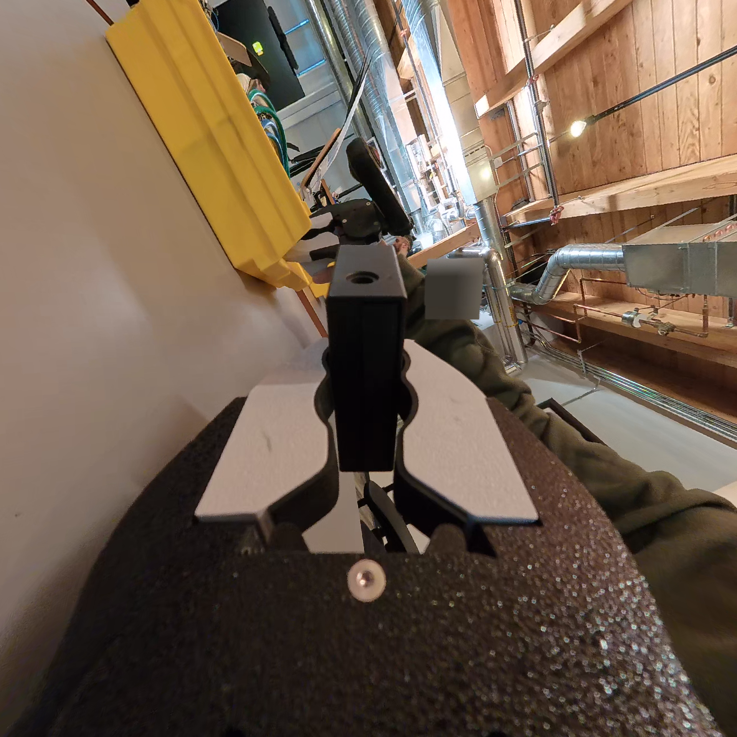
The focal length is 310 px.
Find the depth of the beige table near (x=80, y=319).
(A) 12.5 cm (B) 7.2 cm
(A) 12.5 cm
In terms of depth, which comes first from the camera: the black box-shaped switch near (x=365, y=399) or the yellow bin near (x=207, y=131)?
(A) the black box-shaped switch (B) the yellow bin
(A) the black box-shaped switch
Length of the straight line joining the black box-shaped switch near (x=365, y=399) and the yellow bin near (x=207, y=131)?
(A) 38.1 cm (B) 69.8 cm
(A) 38.1 cm
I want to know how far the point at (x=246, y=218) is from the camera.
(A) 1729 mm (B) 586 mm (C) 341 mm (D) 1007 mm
(C) 341 mm
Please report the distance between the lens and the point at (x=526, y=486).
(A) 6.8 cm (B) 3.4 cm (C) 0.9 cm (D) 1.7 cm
(A) 6.8 cm
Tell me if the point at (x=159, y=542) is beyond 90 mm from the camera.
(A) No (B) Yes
(A) No
